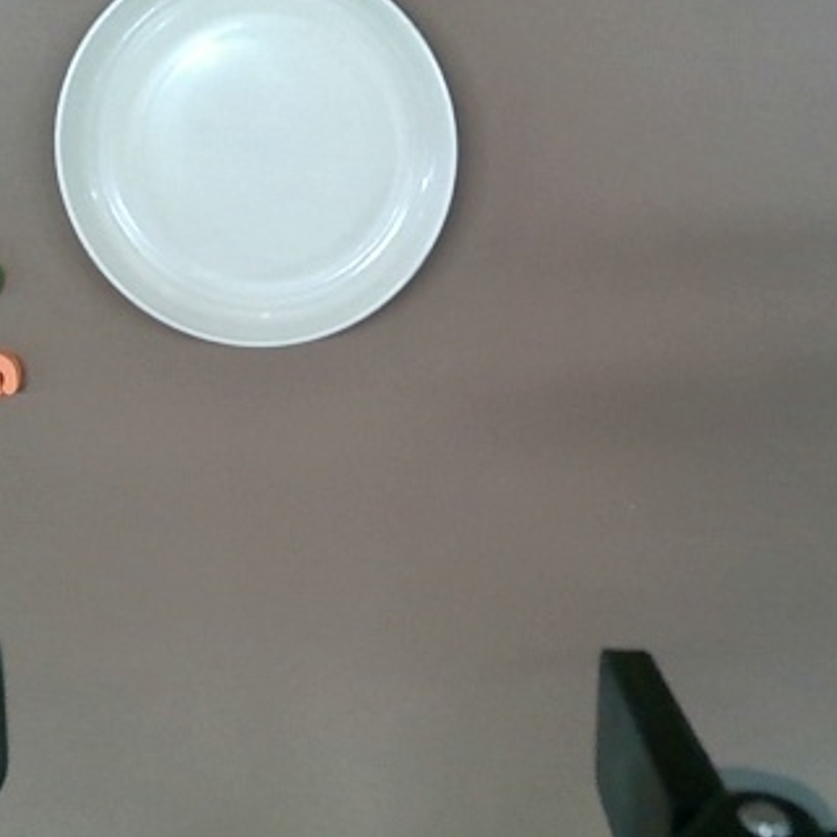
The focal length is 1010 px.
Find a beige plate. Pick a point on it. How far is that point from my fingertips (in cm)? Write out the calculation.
Where the fingertips would meet: at (310, 671), depth ≈ 16.4 cm
Beige plate: at (256, 144), depth ≈ 51.9 cm
Forward = object depth − fingertip depth = 51.9 − 16.4 = 35.5 cm
Right of the fingertips ≈ -5.1 cm
Down from the fingertips ≈ -14.2 cm
Distance = √(forward² + right² + down²) = √(35.5² + (-5.1)² + (-14.2)²) = 38.6 cm
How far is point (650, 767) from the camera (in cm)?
11.9
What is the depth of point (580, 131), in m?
0.53
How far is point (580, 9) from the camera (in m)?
0.51
